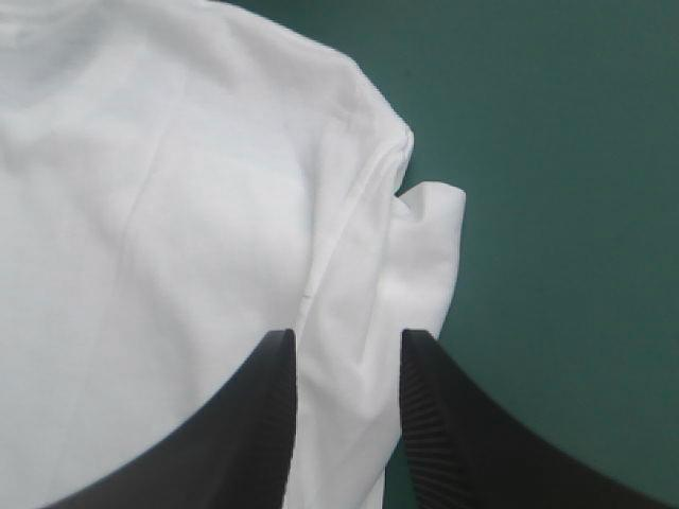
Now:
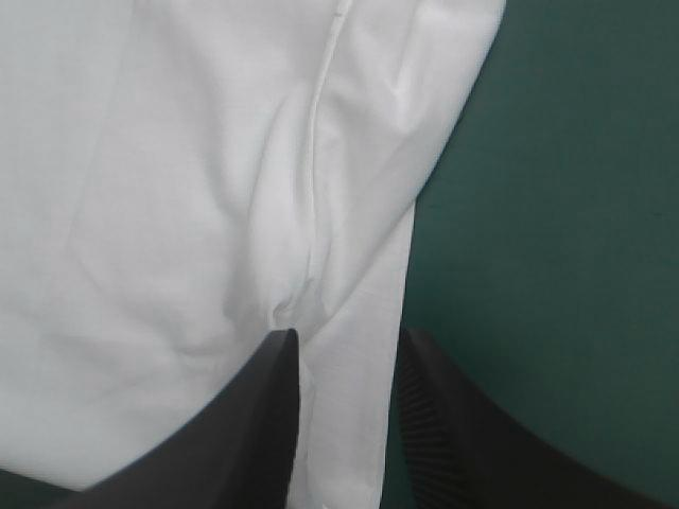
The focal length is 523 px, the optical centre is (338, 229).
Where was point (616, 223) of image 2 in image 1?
hidden
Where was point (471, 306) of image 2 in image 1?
out of view
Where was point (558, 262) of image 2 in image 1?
out of view
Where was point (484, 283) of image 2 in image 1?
out of view
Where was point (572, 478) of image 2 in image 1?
on the gripper
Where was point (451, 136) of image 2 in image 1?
hidden
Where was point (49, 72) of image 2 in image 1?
[35, 329]
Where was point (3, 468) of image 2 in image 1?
out of view
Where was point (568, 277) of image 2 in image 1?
out of view
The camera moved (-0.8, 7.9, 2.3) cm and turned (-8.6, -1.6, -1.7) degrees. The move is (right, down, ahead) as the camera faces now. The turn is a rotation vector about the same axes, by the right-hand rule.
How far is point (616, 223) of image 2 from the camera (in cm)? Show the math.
Same point in image 1: hidden, so can't triangulate
Depth by eye ≈ 21.0 cm
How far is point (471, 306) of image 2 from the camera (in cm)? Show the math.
Same point in image 1: out of view, so can't triangulate
Depth by eye ≈ 21.3 cm
